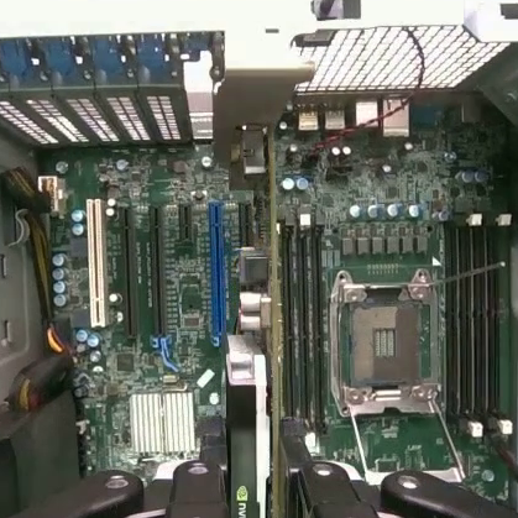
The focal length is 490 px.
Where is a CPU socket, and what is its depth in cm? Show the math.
Location: (383, 324)
Opposite edges: (382, 284), (385, 410)
Apparent size = √((385 - 382)² + (410 - 284)²) = 126 px
Actual size ≈ 8.7 cm
Distance from the camera = focal length · actual size / apparent size = 490 · 8.7 / 126 = 33.8 cm
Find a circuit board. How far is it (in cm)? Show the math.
Location: (150, 365)
Opposite edges: (144, 150), (172, 459)
Apparent size = √((172 - 144)² + (459 - 150)²) = 310 px
Actual size ≈ 21.7 cm
Distance from the camera = focal length · actual size / apparent size = 490 · 21.7 / 310 = 34.3 cm
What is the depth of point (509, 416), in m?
0.34
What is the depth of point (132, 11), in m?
0.19
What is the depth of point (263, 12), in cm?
18.9
